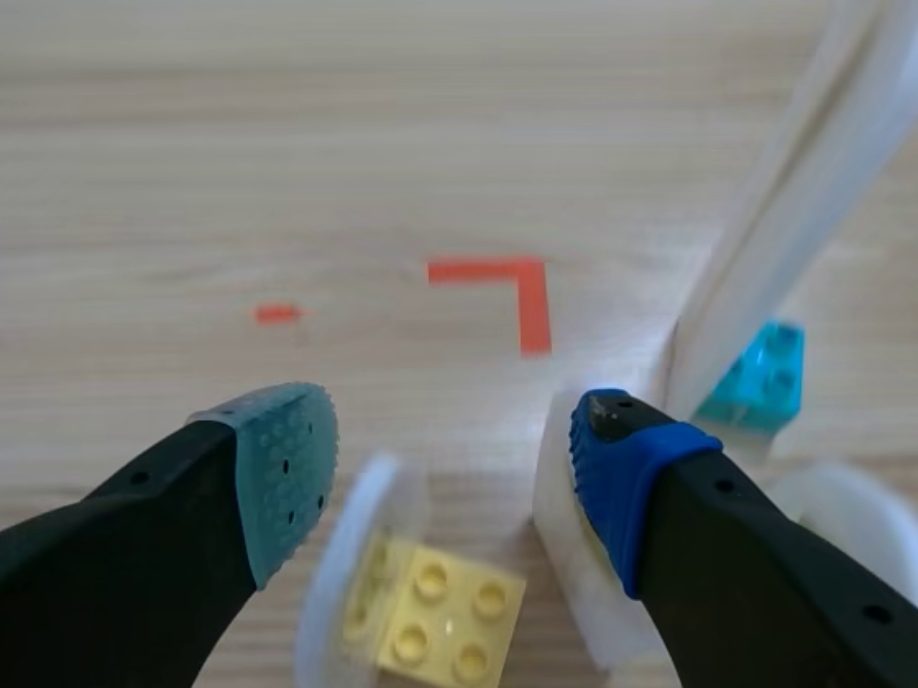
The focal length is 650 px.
Prompt: Tell me the distance from the viewpoint to the turquoise brick. Tell me briefly.
Response: I'd estimate 20.2 cm.

Prompt: How far apart are the small yellow block at (x=452, y=624) and the turquoise brick at (x=754, y=398) in real space, point to point? Tell me briefly.
Response: 11.5 cm or so.

Prompt: I'd like the distance from the camera to the small yellow block at (x=452, y=624). Tell me briefly.
Response: It's 18.1 cm away.

Prompt: How wide is the small yellow block at (x=452, y=624), so I know how far to open the claw? Tell me briefly.
Response: Something like 3.4 cm.

